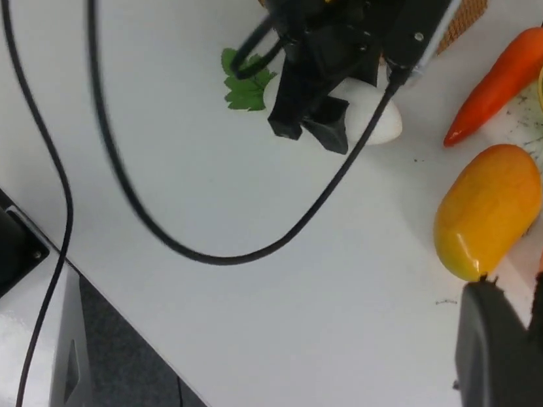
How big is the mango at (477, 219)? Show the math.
Real size ≈ 11.1 cm
Opposite edges: (441, 262), (531, 157)
Size in pixels = √((531 - 441)² + (262 - 157)²) = 138 px
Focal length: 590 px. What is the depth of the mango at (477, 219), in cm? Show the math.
Distance = focal length × real size / size in pixels = 590 × 11.1 / 138 = 47.5 cm
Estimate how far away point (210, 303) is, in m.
0.516
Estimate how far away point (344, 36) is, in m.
0.403
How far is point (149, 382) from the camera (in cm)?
130.9
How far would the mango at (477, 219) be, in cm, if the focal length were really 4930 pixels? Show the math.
Distance = focal length × real size / size in pixels = 4930 × 11.1 / 138 = 396.5 cm
